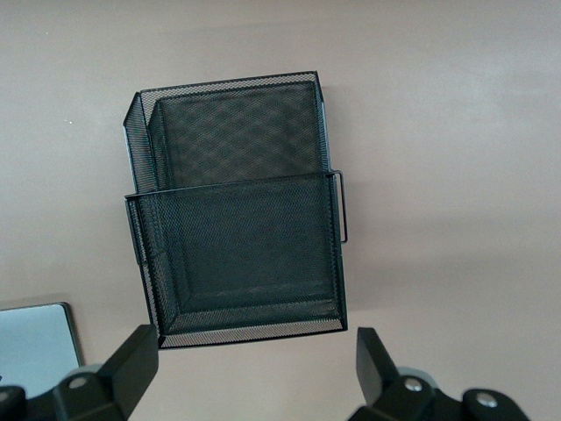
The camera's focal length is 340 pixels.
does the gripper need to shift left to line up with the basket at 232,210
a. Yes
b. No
a
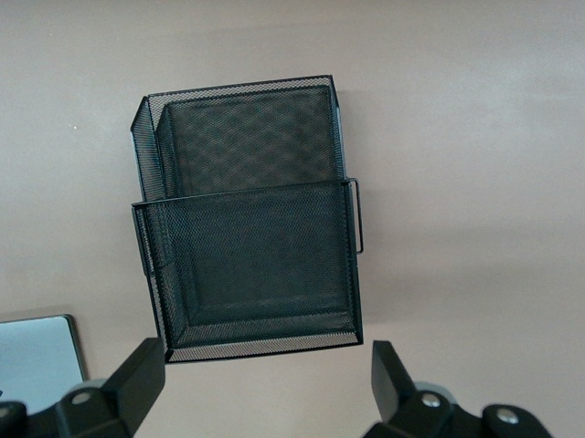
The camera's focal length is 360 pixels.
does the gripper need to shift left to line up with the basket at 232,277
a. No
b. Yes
b
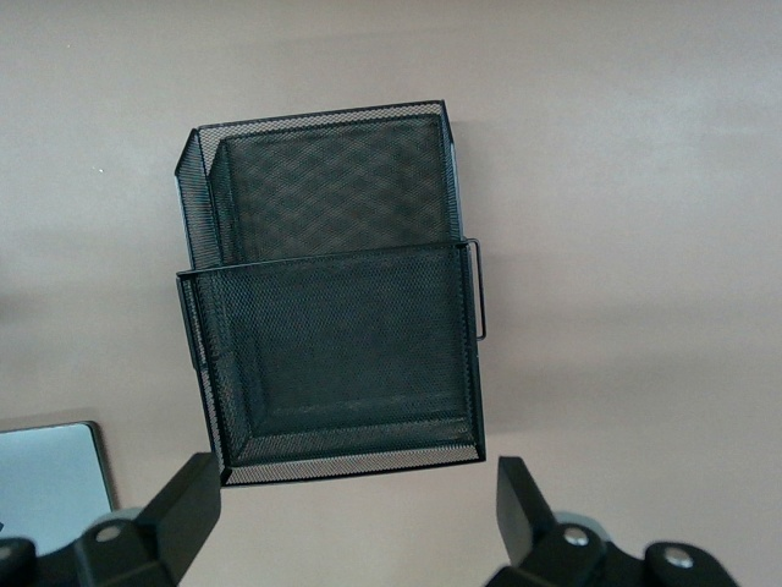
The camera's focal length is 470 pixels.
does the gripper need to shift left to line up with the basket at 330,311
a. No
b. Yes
b
